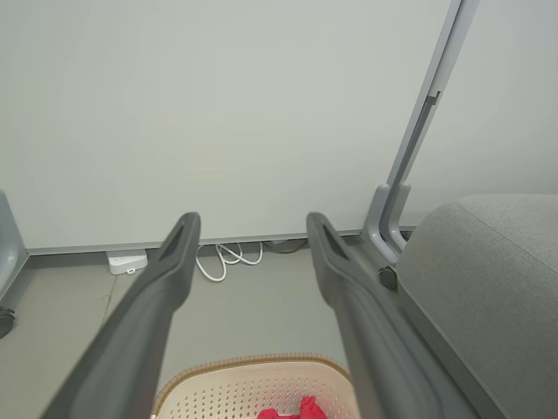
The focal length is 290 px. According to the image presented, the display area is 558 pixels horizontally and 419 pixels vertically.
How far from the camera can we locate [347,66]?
0.615m

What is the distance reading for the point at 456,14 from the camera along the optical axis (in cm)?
63.0

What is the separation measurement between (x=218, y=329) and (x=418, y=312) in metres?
0.433

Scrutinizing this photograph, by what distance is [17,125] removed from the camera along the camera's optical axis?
1.598 ft

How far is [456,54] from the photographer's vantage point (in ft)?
2.211

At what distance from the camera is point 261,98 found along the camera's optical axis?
59.7 cm

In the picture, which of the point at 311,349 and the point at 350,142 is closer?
the point at 311,349

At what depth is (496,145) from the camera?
0.880 m

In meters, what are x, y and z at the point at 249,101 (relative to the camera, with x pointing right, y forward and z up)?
(-0.063, 0.594, 0.230)

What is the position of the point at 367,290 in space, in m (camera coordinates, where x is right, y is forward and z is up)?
(0.021, 0.071, -0.020)

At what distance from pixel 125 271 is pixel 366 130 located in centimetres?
71.2

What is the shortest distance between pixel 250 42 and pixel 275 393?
0.625 m

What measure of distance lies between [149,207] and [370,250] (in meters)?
0.692

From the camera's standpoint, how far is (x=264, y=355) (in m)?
0.427

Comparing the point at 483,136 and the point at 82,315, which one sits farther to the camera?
the point at 483,136

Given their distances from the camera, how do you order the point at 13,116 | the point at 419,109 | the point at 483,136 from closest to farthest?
1. the point at 13,116
2. the point at 419,109
3. the point at 483,136

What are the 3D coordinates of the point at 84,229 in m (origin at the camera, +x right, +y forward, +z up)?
(-0.459, 0.638, -0.048)

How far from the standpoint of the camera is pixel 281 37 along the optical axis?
0.545m

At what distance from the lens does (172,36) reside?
49.0 cm

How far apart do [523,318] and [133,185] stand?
2.424 ft

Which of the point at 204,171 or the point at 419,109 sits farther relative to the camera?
the point at 419,109

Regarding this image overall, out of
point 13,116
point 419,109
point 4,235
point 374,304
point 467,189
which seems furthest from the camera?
point 467,189

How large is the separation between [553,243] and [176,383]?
0.594m
